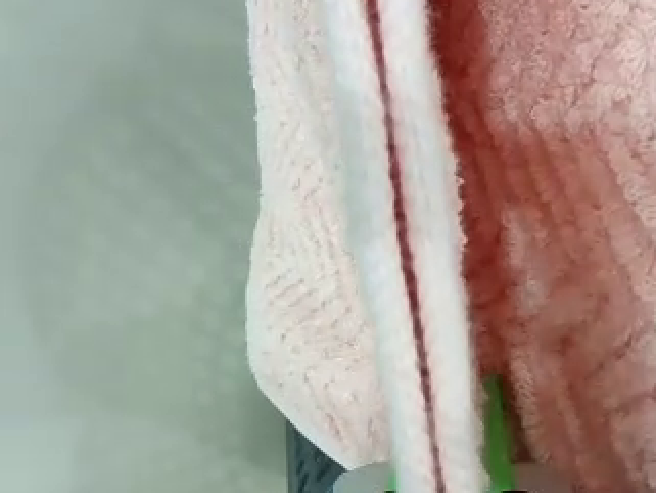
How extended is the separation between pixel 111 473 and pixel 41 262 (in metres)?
0.175

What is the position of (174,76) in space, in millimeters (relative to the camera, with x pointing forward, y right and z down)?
(476, -103, -111)

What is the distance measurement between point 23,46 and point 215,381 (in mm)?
274

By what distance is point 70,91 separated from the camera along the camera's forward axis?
46.6 cm

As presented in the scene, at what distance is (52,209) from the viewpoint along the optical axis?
19.12 inches

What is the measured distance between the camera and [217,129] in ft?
1.608

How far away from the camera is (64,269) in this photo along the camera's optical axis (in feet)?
1.636

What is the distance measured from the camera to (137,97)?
0.475 m

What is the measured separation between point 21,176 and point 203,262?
14.1 centimetres

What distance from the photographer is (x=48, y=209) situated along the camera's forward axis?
0.485 metres

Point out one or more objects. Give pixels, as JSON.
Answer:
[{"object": "towel", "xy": [524, 117]}]

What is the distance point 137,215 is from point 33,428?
188 mm

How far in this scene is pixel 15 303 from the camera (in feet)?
1.638

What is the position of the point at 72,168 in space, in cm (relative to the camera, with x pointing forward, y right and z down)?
(48.1, -17.4, -5.1)

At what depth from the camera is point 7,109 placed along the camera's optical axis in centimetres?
46.2
